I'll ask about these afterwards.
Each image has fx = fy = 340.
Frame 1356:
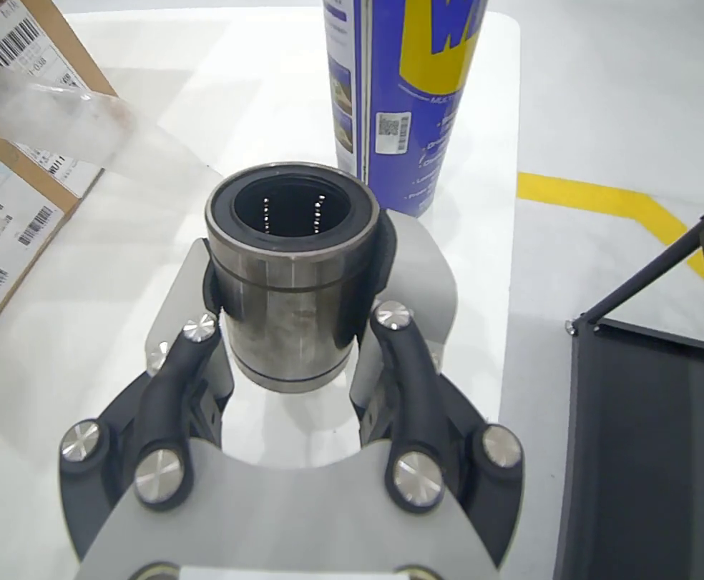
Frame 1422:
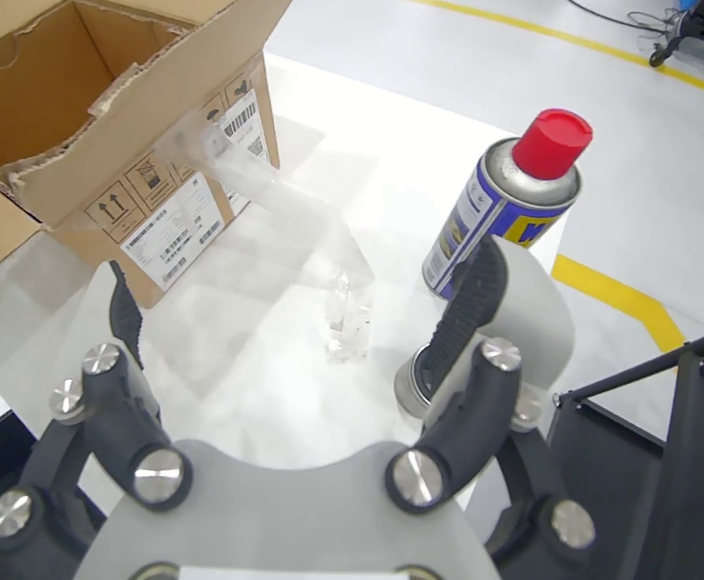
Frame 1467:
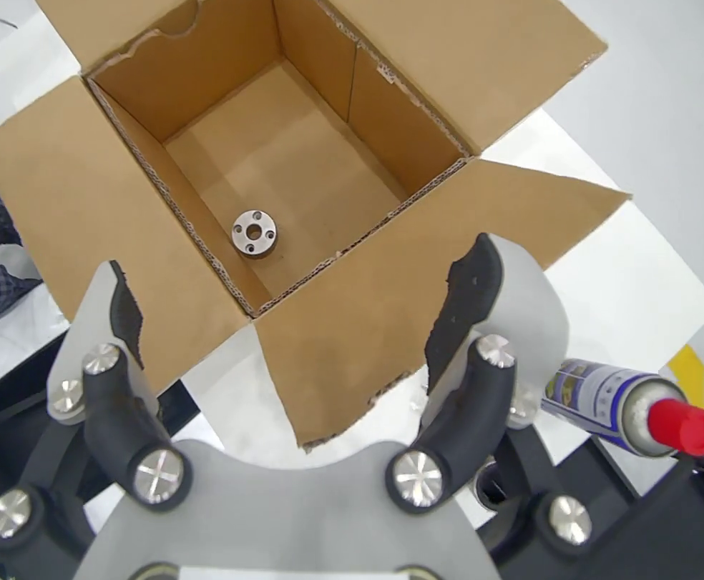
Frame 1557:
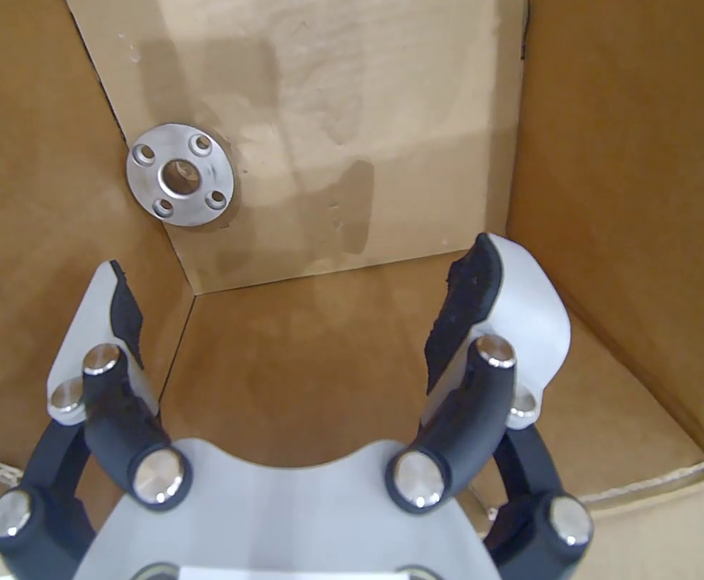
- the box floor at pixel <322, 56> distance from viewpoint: 155 mm
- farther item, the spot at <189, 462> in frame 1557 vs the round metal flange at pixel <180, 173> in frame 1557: The round metal flange at pixel <180, 173> in frame 1557
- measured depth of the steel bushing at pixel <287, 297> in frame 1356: 90 mm
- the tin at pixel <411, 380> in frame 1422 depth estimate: 289 mm
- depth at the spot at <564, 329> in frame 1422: 87 mm
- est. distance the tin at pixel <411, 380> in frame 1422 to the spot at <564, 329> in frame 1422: 210 mm
